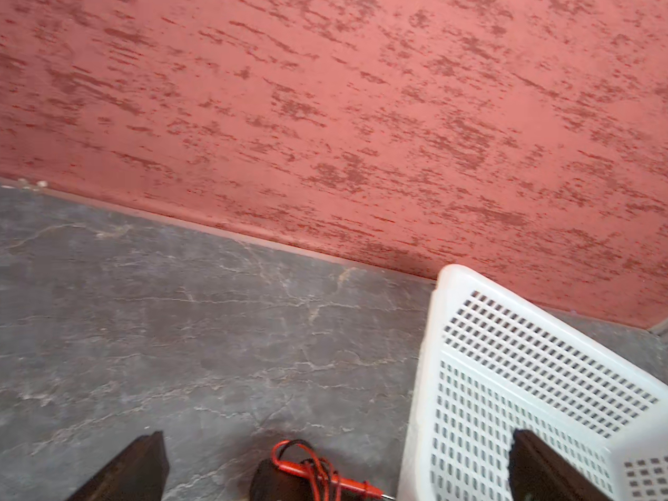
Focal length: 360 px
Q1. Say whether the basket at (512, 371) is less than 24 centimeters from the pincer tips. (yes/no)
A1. No

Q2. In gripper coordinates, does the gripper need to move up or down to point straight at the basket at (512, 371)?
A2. Down

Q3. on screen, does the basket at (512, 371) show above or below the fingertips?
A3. Above

